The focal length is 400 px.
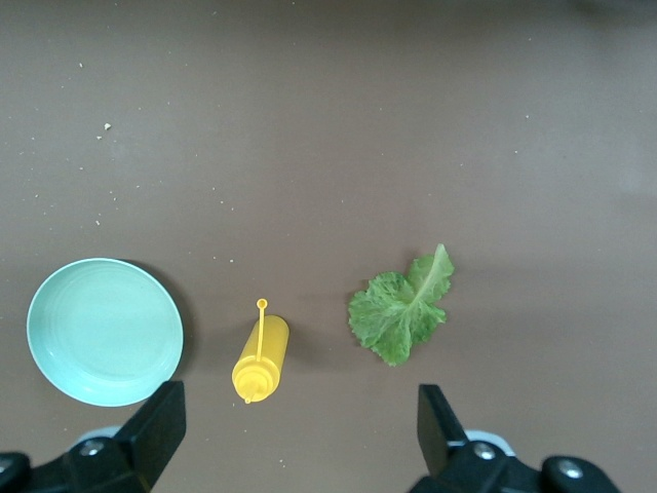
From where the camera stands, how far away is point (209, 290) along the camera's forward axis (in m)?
0.527

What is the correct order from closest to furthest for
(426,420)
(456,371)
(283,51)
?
(426,420) → (283,51) → (456,371)

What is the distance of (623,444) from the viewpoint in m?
0.572

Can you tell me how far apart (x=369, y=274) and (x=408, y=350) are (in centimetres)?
11.2

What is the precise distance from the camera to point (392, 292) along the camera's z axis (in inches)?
20.52

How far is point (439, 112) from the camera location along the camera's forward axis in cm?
50.4

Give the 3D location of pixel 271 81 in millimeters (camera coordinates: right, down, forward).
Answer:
(-74, -208, 494)

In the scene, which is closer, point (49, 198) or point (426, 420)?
point (426, 420)

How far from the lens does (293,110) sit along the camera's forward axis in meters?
0.499

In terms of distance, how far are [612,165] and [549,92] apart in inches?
5.07

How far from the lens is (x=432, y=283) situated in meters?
0.512

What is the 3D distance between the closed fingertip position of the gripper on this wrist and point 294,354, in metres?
0.390

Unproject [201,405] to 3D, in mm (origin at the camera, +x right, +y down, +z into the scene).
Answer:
(-179, 218, 549)

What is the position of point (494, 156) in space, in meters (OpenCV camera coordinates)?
(0.212, -0.119, 0.513)

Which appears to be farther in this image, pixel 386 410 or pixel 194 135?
pixel 386 410

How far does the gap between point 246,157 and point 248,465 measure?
16.90 inches

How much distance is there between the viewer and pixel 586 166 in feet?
1.700

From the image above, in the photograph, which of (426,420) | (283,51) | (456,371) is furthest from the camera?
(456,371)

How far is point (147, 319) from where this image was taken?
0.524 metres

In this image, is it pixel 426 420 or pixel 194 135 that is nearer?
pixel 426 420

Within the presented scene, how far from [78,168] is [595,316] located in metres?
0.717

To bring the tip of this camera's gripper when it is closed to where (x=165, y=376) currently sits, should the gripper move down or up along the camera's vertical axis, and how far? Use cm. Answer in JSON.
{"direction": "down", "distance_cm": 10.9}

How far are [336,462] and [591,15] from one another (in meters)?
0.683

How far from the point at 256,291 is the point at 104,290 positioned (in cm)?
19.8

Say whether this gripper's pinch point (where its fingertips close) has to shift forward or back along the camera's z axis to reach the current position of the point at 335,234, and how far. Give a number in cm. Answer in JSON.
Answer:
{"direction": "forward", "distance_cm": 35.8}

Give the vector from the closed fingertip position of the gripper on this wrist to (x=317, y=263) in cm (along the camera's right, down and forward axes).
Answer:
(-0.7, -4.0, 36.2)

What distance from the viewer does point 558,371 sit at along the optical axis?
0.555 m
